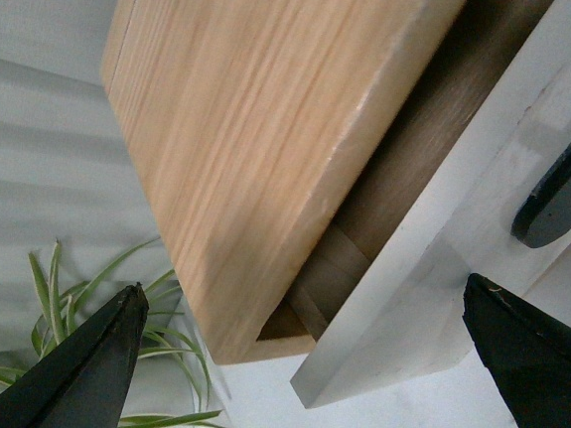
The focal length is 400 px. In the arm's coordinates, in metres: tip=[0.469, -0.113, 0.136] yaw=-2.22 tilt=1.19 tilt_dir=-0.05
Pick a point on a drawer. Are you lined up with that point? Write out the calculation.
Drawer: at (416, 280)
Going straight down, the gripper lands at: (292, 278)
Offset right in the image: about 0.027 m
Offset up in the image: about -0.002 m
Image right, in the arm's axes = (cos(yaw), sin(yaw)) = (cos(-2.22), sin(-2.22)) = (-0.605, -0.797)
Image up, in the arm's axes = (-sin(yaw), cos(yaw)) = (0.797, -0.605)
Move = offset right * image right + offset up * image up = 0.027 * (-0.605, -0.797) + (-0.002) * (0.797, -0.605) = (-0.018, -0.020) m
Target = tip + move = (0.469, -0.113) + (-0.018, -0.020) = (0.451, -0.133) m
Distance to move = sqrt((-0.018)^2 + (-0.020)^2) = 0.027 m
Lined up (within 0.02 m)? 0.027 >= 0.02, so no
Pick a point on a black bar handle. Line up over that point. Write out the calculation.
Black bar handle: at (547, 205)
Going straight down, the gripper lands at: (292, 278)
Offset right in the image: about 0.047 m
Offset up in the image: about 0.016 m
Image right, in the arm's axes = (cos(yaw), sin(yaw)) = (cos(-2.22), sin(-2.22)) = (-0.605, -0.797)
Image up, in the arm's axes = (-sin(yaw), cos(yaw)) = (0.797, -0.605)
Move = offset right * image right + offset up * image up = 0.047 * (-0.605, -0.797) + 0.016 * (0.797, -0.605) = (-0.016, -0.047) m
Target = tip + move = (0.469, -0.113) + (-0.016, -0.047) = (0.453, -0.160) m
Distance to move = sqrt((-0.016)^2 + (-0.047)^2) = 0.050 m
Already lined up (within 0.02 m)? 0.050 >= 0.02, so no
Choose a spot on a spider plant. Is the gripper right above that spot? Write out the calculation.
Spider plant: at (70, 299)
Going straight down, the gripper lands at: (292, 278)
Offset right in the image: about -0.434 m
Offset up in the image: about 0.024 m, after correcting for the viewing angle (in raw pixels, the point is below the landing spot)
Image right, in the arm's axes = (cos(yaw), sin(yaw)) = (cos(-2.22), sin(-2.22)) = (-0.605, -0.797)
Image up, in the arm's axes = (-sin(yaw), cos(yaw)) = (0.797, -0.605)
Move = offset right * image right + offset up * image up = -0.434 * (-0.605, -0.797) + 0.024 * (0.797, -0.605) = (0.282, 0.331) m
Target = tip + move = (0.469, -0.113) + (0.282, 0.331) = (0.751, 0.218) m
Distance to move = sqrt(0.282^2 + 0.331^2) = 0.435 m
Lined up (within 0.02 m)? 0.435 >= 0.02, so no
